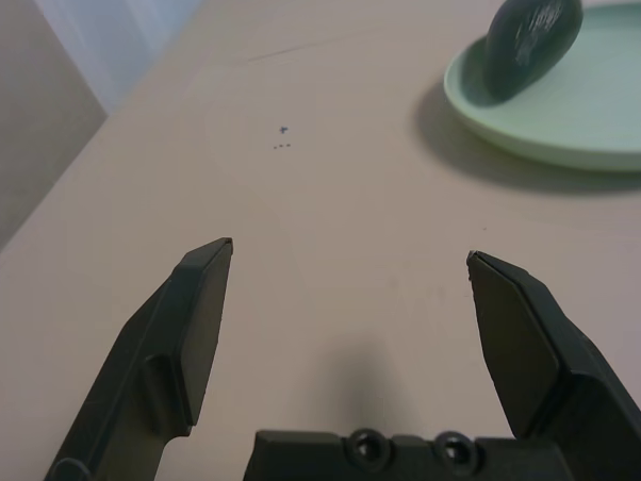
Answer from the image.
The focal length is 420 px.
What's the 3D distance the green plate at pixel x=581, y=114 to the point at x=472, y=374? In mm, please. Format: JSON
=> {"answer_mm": 177}
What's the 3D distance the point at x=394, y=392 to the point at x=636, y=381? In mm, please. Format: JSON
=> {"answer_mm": 77}
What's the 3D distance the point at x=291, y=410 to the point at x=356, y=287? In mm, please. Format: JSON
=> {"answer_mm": 61}
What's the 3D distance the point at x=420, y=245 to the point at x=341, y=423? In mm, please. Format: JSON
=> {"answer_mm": 90}
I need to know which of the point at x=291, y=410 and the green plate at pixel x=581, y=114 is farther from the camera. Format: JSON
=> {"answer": "green plate at pixel x=581, y=114"}
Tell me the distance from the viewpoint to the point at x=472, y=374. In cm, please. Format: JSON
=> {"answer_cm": 15.1}
